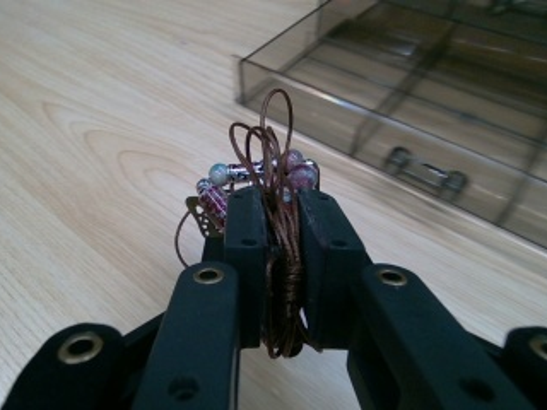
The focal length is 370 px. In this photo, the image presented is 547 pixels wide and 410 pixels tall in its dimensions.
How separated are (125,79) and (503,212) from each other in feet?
0.75

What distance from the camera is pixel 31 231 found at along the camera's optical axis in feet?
0.52

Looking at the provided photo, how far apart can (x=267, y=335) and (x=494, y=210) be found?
0.14 meters

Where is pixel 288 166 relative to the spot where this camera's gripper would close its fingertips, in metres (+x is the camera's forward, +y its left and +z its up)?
(0.004, -0.004, 0.018)

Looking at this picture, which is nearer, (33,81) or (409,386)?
(409,386)

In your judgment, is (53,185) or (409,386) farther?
(53,185)

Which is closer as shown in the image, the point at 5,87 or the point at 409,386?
the point at 409,386

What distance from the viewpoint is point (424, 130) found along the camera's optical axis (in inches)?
8.19

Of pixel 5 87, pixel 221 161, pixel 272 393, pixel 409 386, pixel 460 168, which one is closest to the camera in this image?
pixel 409 386

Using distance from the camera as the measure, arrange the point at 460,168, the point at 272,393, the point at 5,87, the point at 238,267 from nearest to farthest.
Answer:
the point at 238,267
the point at 272,393
the point at 460,168
the point at 5,87

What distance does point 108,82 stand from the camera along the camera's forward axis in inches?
9.33

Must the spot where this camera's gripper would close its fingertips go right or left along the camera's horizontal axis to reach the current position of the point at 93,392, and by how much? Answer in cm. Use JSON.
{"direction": "left", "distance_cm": 2.5}

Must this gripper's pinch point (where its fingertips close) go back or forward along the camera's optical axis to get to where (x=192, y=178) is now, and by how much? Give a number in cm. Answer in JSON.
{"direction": "forward", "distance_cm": 6.9}

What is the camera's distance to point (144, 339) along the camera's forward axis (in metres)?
0.06

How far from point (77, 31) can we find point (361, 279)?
0.31m

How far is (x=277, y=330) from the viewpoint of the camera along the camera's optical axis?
8.6cm

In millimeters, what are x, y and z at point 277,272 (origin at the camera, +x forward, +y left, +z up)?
(87, -1, -16)

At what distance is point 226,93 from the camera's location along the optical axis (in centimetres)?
22.9

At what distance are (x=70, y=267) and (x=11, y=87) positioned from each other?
16.1 cm

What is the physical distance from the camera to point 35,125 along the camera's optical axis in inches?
8.15

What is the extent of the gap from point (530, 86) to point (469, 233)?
0.438 feet

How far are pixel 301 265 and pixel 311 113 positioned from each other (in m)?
0.12

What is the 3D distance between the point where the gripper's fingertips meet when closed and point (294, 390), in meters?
0.06

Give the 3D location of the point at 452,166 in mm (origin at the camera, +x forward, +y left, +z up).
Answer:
(160, -74, 16)

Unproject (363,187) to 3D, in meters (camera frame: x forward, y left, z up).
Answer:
(0.181, -0.042, 0.009)

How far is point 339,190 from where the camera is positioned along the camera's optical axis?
0.586 ft

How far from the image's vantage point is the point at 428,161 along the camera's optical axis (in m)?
0.17
